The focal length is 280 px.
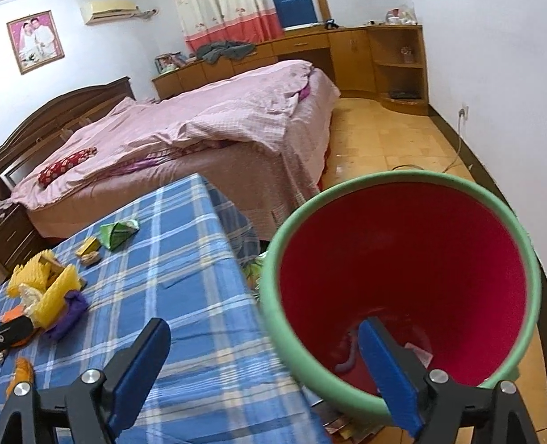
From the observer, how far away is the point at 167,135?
920 millimetres

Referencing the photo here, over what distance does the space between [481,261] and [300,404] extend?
0.796 ft

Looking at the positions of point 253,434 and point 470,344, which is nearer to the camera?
point 253,434

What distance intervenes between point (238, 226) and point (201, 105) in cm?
102.8

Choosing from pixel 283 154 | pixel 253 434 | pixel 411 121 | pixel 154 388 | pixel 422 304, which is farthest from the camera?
pixel 411 121

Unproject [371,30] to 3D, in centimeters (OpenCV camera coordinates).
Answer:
(90.2, -178.3, 194.9)

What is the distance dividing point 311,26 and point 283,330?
355.4cm

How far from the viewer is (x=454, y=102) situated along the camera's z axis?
1.320 metres

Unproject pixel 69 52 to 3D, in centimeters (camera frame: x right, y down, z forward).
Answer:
(-206.2, -184.4, 184.5)

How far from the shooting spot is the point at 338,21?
2.538 meters

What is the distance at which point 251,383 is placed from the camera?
16.2cm

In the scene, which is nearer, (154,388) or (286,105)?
(154,388)

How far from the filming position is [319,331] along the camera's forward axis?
0.352 metres

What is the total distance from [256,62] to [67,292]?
3167 mm

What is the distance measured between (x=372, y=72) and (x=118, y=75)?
283.9cm

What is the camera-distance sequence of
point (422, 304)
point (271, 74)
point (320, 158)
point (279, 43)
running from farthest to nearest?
1. point (279, 43)
2. point (271, 74)
3. point (320, 158)
4. point (422, 304)

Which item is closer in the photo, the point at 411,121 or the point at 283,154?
the point at 283,154

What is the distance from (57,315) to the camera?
229mm

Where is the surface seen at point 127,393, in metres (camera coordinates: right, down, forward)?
(-0.045, 0.052, 0.063)

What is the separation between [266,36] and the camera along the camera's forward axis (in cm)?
274.6

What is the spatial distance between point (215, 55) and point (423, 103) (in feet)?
7.608

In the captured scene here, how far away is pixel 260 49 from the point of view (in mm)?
2675

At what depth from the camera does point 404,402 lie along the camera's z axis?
64mm
